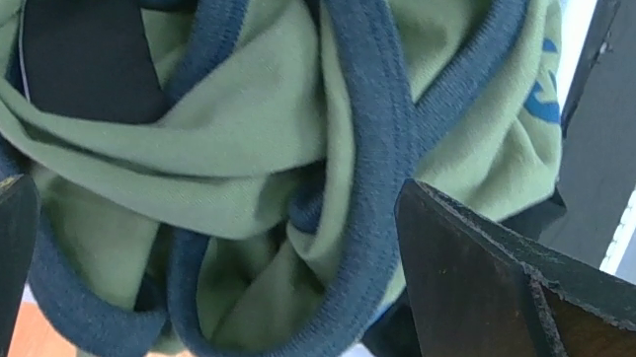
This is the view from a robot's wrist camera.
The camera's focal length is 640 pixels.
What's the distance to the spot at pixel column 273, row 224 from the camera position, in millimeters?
186mm
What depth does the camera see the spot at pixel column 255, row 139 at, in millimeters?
171mm
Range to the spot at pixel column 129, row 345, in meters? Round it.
0.19m
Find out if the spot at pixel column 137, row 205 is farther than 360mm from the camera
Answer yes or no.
no
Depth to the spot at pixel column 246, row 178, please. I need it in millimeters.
174mm
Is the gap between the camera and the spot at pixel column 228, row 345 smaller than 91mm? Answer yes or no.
no
